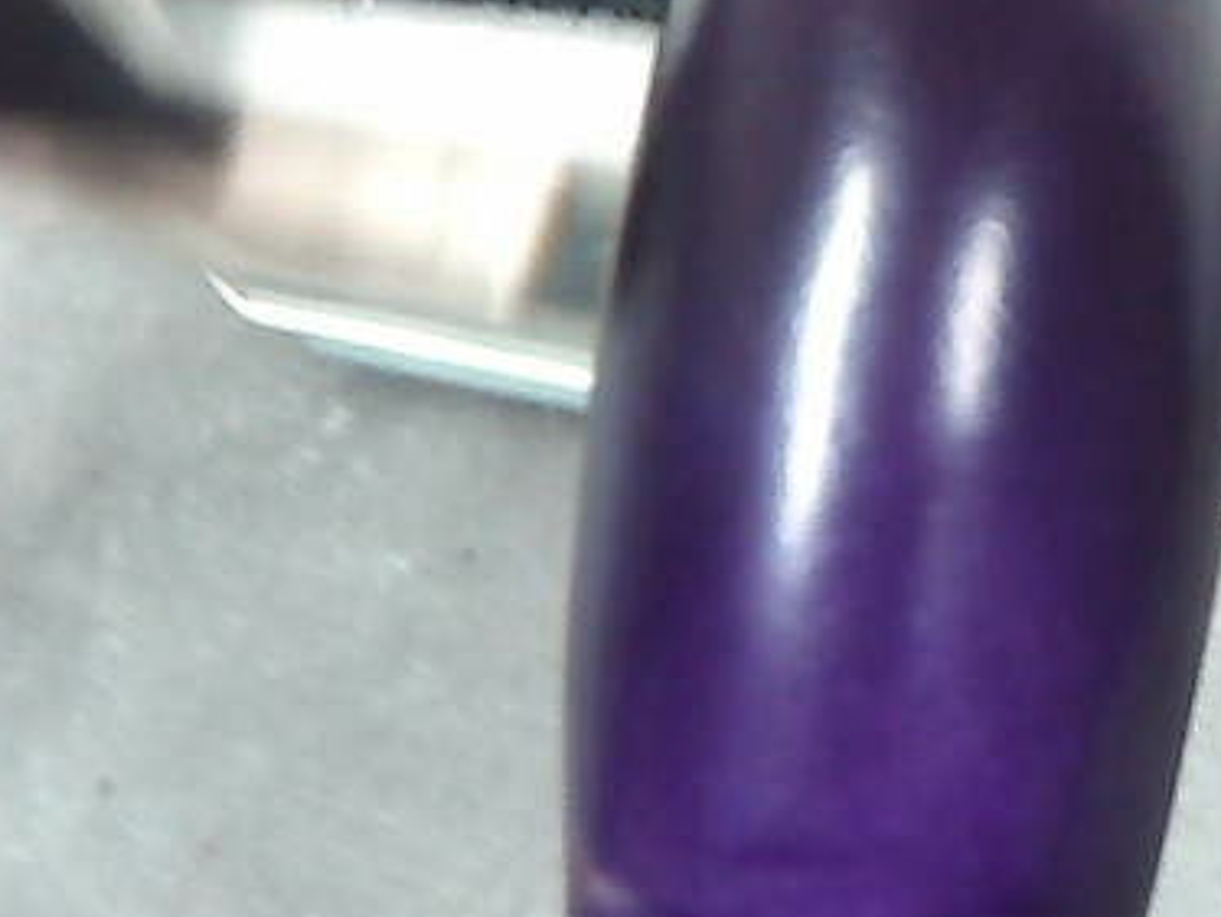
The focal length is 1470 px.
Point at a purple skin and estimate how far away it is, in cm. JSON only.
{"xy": [922, 357], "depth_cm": 7.8}
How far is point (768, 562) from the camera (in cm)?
8.1
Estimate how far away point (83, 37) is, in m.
0.170
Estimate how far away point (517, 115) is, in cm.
19.6
